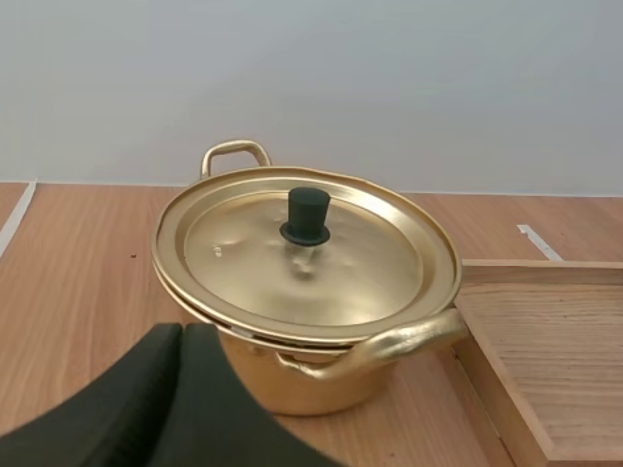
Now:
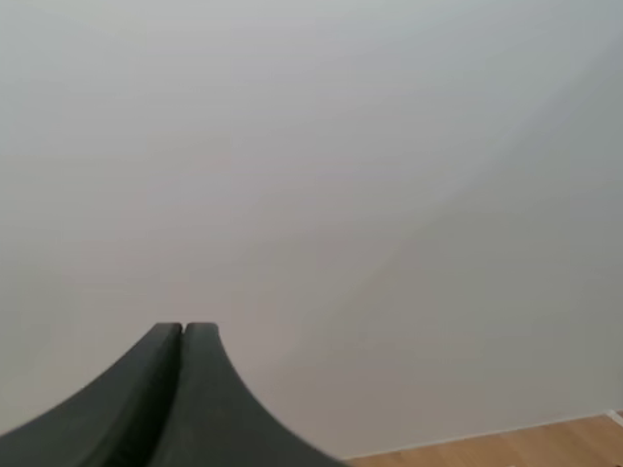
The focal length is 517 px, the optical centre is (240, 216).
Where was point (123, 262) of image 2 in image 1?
out of view
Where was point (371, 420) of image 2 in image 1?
[369, 146]
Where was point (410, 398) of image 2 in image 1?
[424, 129]
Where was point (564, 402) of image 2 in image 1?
[597, 174]
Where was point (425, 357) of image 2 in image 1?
[460, 77]
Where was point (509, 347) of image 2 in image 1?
[566, 87]
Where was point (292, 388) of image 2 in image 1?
[283, 81]
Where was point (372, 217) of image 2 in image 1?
out of view
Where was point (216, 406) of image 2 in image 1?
on the gripper
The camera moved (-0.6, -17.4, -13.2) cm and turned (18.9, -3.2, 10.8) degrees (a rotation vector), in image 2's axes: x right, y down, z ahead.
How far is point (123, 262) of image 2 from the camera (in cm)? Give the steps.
Match in image 1: out of view, so can't triangulate
Depth ≈ 54.9 cm
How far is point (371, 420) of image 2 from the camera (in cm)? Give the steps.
Match in image 1: (369, 146)
Lens distortion: small
Corrected for the turn = (369, 146) rotated by (-18.9, 3.2, -10.8) degrees = (401, 291)
Parallax in y = 291 − 420 = -129 px
Pixels from centre = 291 − 216 = 75 px
Depth = (focal length × move down − pixels from centre × move ahead) / parallax = (517 × (-17.4) − 75 × (-13.2)) / (-129) = (-8995.8 − (-990)) / (-129) = -8005.8 / (-129) = 62.1 cm
